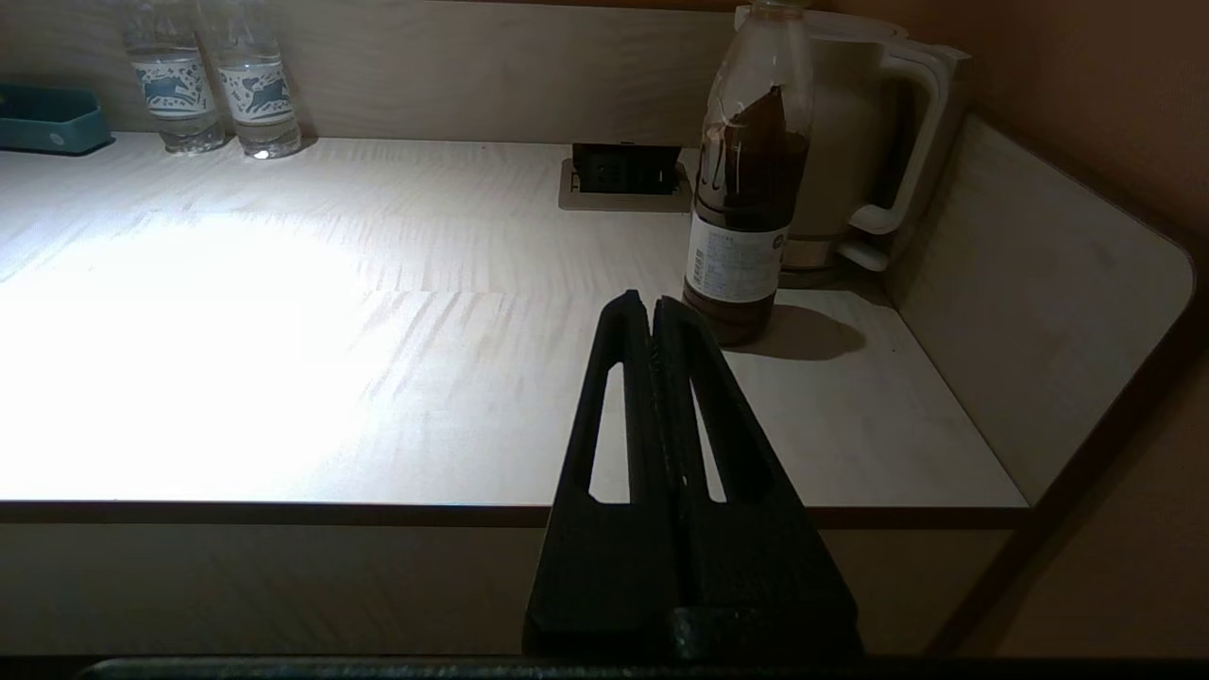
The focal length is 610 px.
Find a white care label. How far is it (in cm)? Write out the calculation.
Pixel: (174, 81)
Edges: (170, 61), (175, 117)
Span in the image = sqrt((175 - 170)**2 + (117 - 61)**2) = 56 px
Physical span ~ 5.4 cm
Distance = focal length * physical span / span in the image = 610 * 5.4 / 56 = 58.8 cm
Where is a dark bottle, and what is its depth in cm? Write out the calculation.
Pixel: (757, 116)
Edges: (699, 164), (799, 182)
Span in the image = sqrt((799 - 699)**2 + (182 - 164)**2) = 102 px
Physical span ~ 6.0 cm
Distance = focal length * physical span / span in the image = 610 * 6.0 / 102 = 35.9 cm
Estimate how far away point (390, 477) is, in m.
0.33
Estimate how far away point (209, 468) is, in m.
0.33
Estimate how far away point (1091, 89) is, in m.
0.32
